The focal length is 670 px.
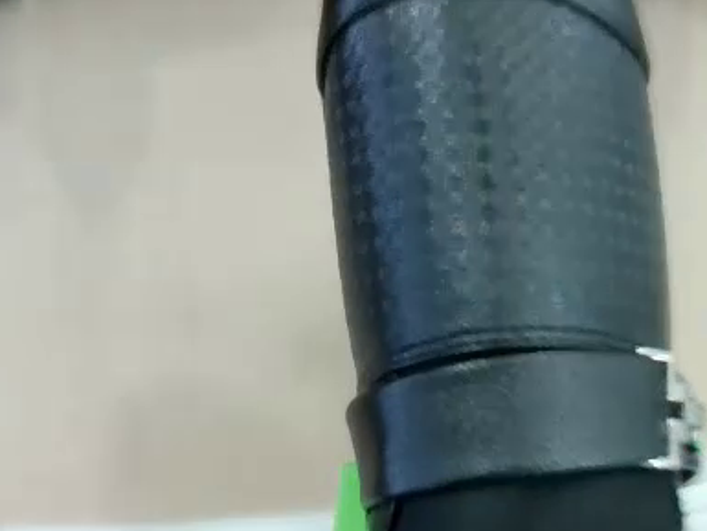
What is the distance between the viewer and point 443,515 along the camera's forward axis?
0.312 feet

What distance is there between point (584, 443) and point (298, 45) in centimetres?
32.9

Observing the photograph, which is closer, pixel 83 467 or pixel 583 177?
pixel 583 177

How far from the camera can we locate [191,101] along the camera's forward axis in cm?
38.1

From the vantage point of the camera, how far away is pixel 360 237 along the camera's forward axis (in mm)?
118

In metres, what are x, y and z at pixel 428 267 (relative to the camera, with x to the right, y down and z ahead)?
(0.012, 0.000, 0.107)

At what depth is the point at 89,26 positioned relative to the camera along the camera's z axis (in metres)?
0.377

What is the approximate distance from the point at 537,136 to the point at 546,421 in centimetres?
4.7

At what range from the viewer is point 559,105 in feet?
0.364

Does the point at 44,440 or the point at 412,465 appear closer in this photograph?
the point at 412,465

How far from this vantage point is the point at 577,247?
0.105m

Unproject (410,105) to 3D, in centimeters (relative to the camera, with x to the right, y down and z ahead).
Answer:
(1.0, -2.8, 11.4)

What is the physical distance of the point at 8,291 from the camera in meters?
0.395

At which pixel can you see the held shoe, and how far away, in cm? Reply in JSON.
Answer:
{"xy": [496, 199], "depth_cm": 10.7}

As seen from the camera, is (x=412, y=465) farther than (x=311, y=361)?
No

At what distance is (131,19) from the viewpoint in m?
0.376

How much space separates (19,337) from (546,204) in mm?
388
